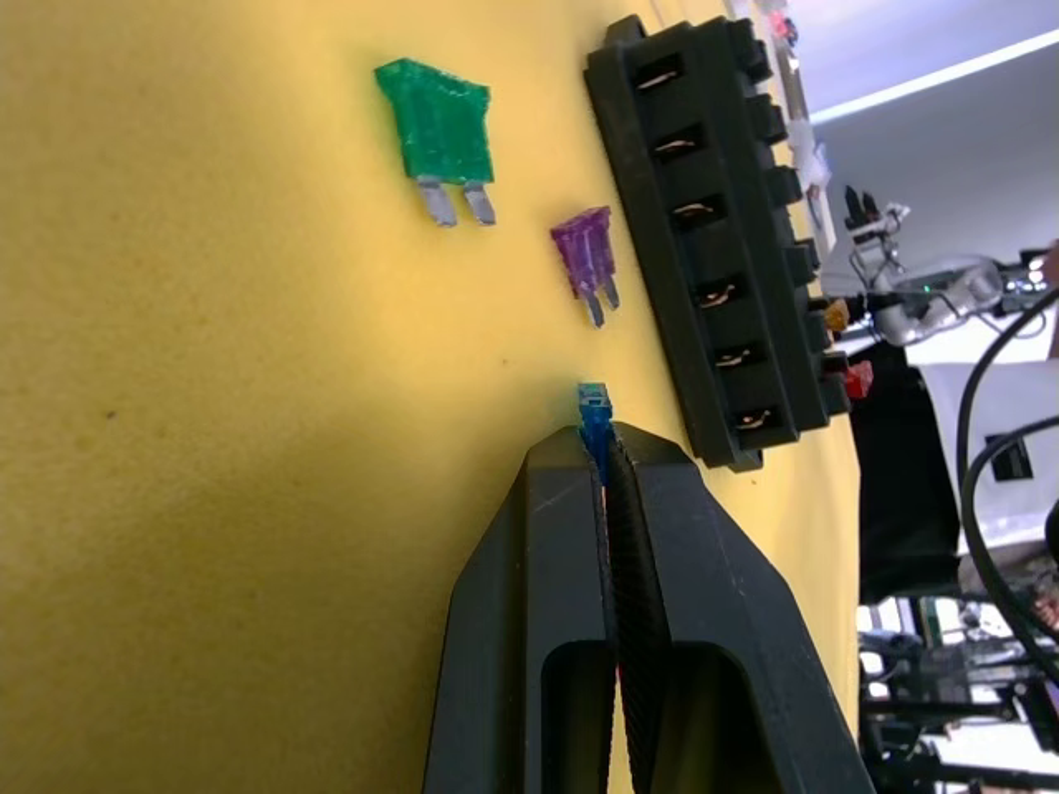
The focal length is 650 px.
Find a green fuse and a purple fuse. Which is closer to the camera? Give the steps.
Green fuse: pixel (439, 108), depth ≈ 9.0 cm
Purple fuse: pixel (583, 239), depth ≈ 12.1 cm
Comparison: 9.0 < 12.1
Answer: green fuse
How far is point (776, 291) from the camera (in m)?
0.15
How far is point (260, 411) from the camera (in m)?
0.06
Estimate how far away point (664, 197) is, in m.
0.15
